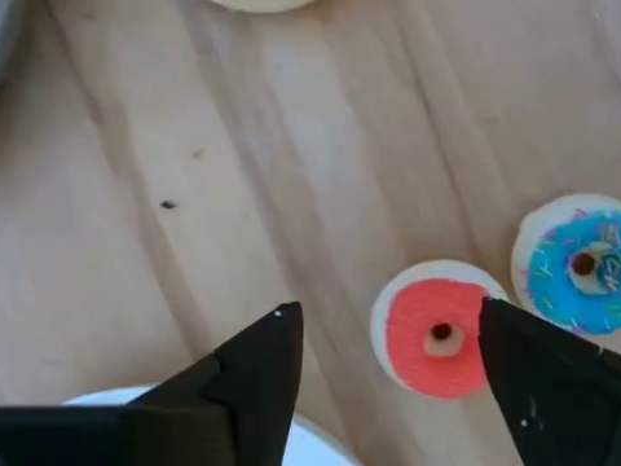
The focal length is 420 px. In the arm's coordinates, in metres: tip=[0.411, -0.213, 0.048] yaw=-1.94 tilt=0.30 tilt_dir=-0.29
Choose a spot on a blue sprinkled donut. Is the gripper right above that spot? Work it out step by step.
Blue sprinkled donut: at (589, 267)
Spot straight below the gripper: (379, 281)
Offset right in the picture: about 0.071 m
Offset up in the picture: about 0.007 m
Picture right, in the arm's axes = (cos(yaw), sin(yaw)) = (cos(-1.94), sin(-1.94)) = (-0.361, -0.933)
Picture up, in the arm's axes = (-sin(yaw), cos(yaw)) = (0.933, -0.361)
Move = offset right * picture right + offset up * picture up = 0.071 * (-0.361, -0.933) + 0.007 * (0.933, -0.361) = (-0.019, -0.069) m
New position = tip + move = (0.411, -0.213) + (-0.019, -0.069) = (0.392, -0.282) m
Distance to move = sqrt((-0.019)^2 + (-0.069)^2) = 0.072 m
Lined up (within 0.02 m)? 0.072 >= 0.02, so no
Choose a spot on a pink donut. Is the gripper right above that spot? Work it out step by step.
Pink donut: at (436, 344)
Spot straight below the gripper: (379, 281)
Offset right in the picture: about 0.020 m
Offset up in the picture: about -0.020 m
Picture right, in the arm's axes = (cos(yaw), sin(yaw)) = (cos(-1.94), sin(-1.94)) = (-0.361, -0.933)
Picture up, in the arm's axes = (-sin(yaw), cos(yaw)) = (0.933, -0.361)
Move = offset right * picture right + offset up * picture up = 0.020 * (-0.361, -0.933) + (-0.020) * (0.933, -0.361) = (-0.026, -0.011) m
New position = tip + move = (0.411, -0.213) + (-0.026, -0.011) = (0.385, -0.224) m
Distance to move = sqrt((-0.026)^2 + (-0.011)^2) = 0.028 m
Lined up (within 0.02 m)? 0.028 >= 0.02, so no
